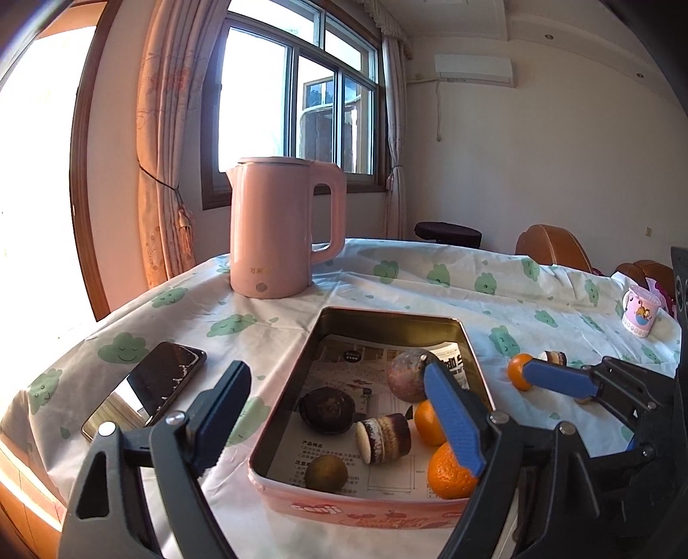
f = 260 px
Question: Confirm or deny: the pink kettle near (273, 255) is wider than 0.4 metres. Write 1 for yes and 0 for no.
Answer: 0

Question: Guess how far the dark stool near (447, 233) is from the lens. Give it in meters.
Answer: 1.920

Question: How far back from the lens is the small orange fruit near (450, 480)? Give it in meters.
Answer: 0.113

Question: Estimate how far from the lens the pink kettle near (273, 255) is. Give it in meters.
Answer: 0.379

